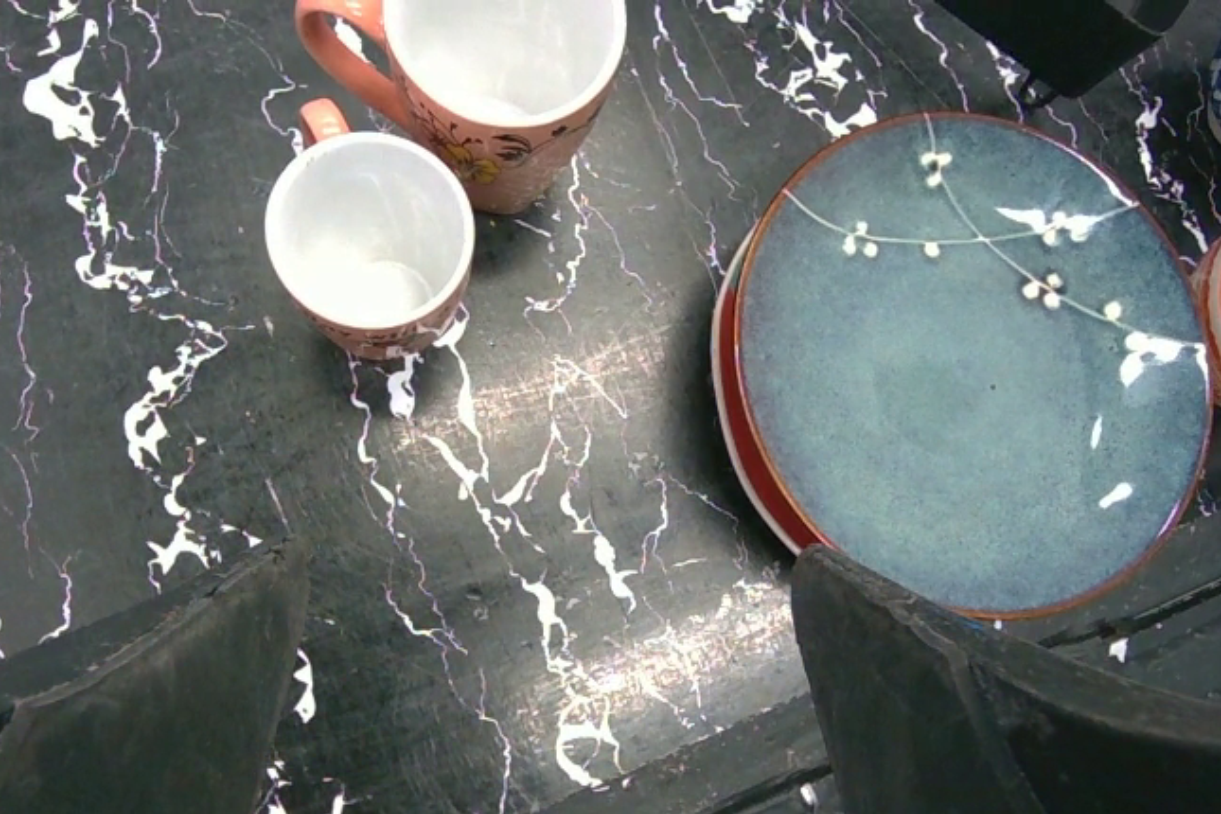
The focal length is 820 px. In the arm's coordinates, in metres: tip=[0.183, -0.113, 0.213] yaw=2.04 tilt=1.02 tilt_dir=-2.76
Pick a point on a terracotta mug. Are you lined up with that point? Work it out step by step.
Terracotta mug: pixel (493, 89)
Going straight down, the gripper lands at: (484, 570)
Gap right in the picture ≈ -0.005 m
Gap up in the picture ≈ 0.157 m
Picture right, in the arm's axes = (cos(yaw), sin(yaw)) = (cos(2.04), sin(2.04)) = (-0.452, 0.892)
Picture up, in the arm's axes = (-sin(yaw), cos(yaw)) = (-0.892, -0.452)
Move = gap right × picture right + gap up × picture up = -0.005 × (-0.452, 0.892) + 0.157 × (-0.892, -0.452) = (-0.138, -0.075) m
Goal = tip + move = (0.183, -0.113) + (-0.138, -0.075) = (0.045, -0.188) m
Length of the move = √((-0.138)² + (-0.075)²) = 0.157 m
Lined up (within 0.02 m)? 0.157 ≥ 0.02, so no
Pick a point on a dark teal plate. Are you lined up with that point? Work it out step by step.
Dark teal plate: pixel (972, 351)
Going straight down, the gripper lands at: (484, 570)
Gap right in the picture ≈ 0.206 m
Gap up in the picture ≈ 0.094 m
Picture right, in the arm's axes = (cos(yaw), sin(yaw)) = (cos(2.04), sin(2.04)) = (-0.452, 0.892)
Picture up, in the arm's axes = (-sin(yaw), cos(yaw)) = (-0.892, -0.452)
Move = gap right × picture right + gap up × picture up = 0.206 × (-0.452, 0.892) + 0.094 × (-0.892, -0.452) = (-0.177, 0.141) m
Goal = tip + move = (0.183, -0.113) + (-0.177, 0.141) = (0.006, 0.028) m
Length of the move = √((-0.177)² + 0.141²) = 0.226 m
Lined up (within 0.02 m)? 0.226 ≥ 0.02, so no
